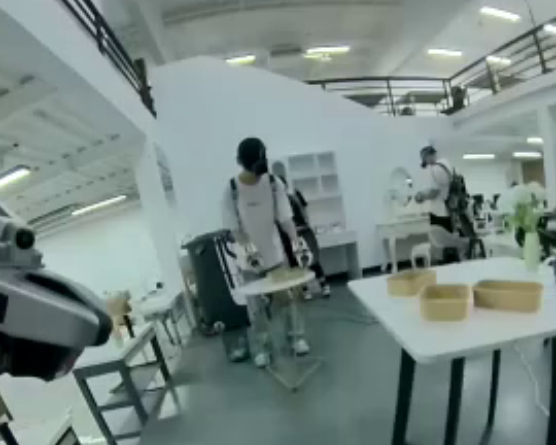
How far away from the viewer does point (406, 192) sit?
476.0 cm

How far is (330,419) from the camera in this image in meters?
1.36

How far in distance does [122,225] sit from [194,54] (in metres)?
2.99

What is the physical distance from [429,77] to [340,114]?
2.34 metres

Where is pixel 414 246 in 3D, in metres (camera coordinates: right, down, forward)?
(2.015, 0.269, 4.412)

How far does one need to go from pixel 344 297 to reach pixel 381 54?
469.3cm

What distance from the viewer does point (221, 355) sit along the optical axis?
250.5cm

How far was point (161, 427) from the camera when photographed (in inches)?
60.06

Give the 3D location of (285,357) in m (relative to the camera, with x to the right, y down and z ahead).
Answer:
(0.058, 1.022, 2.205)

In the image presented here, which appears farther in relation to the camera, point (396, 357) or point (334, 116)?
point (334, 116)

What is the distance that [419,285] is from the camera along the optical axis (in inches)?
33.06

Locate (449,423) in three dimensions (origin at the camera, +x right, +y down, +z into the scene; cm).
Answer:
(45.7, 48.3, 61.3)

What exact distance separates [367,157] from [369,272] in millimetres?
1729

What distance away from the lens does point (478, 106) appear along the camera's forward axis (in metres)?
5.16

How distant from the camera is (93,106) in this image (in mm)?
2542

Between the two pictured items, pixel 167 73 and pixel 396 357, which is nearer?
pixel 396 357

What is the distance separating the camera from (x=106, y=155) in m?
4.00

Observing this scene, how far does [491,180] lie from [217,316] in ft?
16.99

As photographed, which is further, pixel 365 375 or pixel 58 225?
pixel 58 225

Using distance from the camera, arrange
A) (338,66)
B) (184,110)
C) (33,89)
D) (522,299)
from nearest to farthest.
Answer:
(522,299) < (33,89) < (184,110) < (338,66)

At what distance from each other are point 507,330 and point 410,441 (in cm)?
93.0

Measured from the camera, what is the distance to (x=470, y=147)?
17.110 ft

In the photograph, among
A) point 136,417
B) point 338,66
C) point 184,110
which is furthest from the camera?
point 338,66
